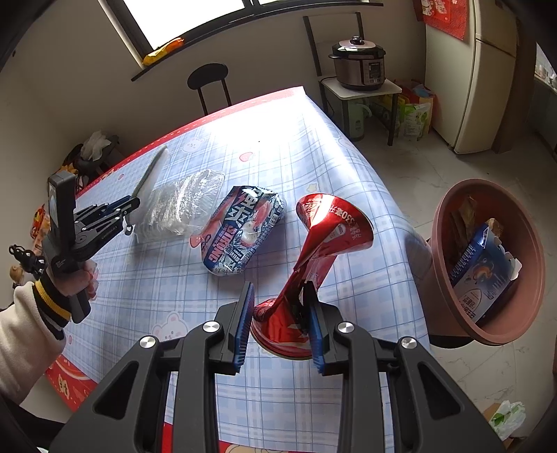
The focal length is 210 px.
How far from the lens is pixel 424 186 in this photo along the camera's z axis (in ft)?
3.275

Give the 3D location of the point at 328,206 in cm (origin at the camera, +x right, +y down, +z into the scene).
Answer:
(2.7, -1.3, 10.8)

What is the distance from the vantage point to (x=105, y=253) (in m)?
0.359

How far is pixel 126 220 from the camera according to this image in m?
0.297

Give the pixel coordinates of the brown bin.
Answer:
(487, 261)

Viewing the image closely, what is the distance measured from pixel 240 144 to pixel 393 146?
1238mm

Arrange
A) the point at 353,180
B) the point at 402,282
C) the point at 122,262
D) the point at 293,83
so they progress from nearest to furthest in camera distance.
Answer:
the point at 402,282, the point at 353,180, the point at 122,262, the point at 293,83

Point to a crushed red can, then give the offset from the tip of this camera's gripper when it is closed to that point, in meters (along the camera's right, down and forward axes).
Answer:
[313, 251], offset (0.016, -0.027, -0.030)

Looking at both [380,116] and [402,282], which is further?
[380,116]

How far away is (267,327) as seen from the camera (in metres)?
0.104

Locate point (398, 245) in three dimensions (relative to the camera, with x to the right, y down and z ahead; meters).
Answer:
(0.107, 0.012, 0.168)

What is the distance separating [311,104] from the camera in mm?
376

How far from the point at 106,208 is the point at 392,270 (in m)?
0.393

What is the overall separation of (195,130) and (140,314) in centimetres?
43.8

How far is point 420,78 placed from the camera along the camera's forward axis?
40.91 inches

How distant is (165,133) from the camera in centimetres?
121.9

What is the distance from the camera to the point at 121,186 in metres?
0.477

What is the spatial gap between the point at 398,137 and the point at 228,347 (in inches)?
62.52

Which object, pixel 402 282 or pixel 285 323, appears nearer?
pixel 285 323
